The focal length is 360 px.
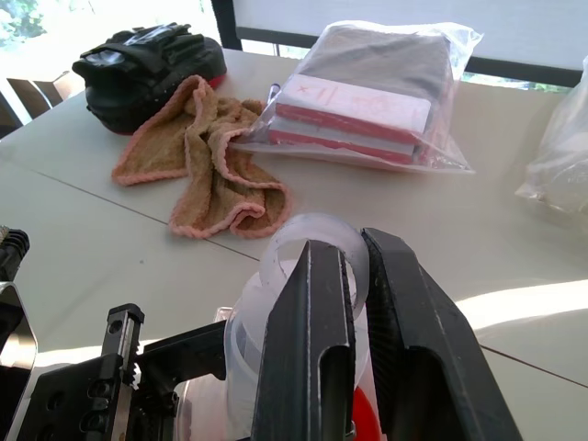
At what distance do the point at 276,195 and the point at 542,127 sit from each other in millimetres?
336

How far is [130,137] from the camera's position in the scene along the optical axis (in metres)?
0.518

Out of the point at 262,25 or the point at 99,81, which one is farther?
the point at 262,25

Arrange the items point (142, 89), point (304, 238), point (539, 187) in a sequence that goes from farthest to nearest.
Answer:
1. point (142, 89)
2. point (539, 187)
3. point (304, 238)

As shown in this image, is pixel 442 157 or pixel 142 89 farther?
pixel 142 89

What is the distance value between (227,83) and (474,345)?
0.622 m

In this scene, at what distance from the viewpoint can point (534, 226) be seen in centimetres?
33.7

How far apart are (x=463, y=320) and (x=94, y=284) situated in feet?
1.142

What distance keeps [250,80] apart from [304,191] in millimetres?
309

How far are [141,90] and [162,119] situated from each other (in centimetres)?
4.6

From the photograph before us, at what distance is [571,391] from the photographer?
23.8cm

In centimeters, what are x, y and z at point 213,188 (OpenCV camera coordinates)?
(-8.8, -3.3, 41.3)

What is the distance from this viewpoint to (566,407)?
233 mm

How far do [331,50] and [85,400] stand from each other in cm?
50.7

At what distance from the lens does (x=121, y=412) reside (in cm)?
11.6

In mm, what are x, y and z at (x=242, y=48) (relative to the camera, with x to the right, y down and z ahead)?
(-148, -515, 1093)

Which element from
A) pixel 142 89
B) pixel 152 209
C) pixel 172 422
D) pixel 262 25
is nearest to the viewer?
pixel 172 422

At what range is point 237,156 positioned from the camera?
422 millimetres

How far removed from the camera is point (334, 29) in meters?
0.571

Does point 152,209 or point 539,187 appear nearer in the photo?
point 539,187

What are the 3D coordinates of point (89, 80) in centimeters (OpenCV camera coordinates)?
(-28.2, -19.3, 50.1)

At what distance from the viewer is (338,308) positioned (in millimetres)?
64

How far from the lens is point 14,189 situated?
0.449m
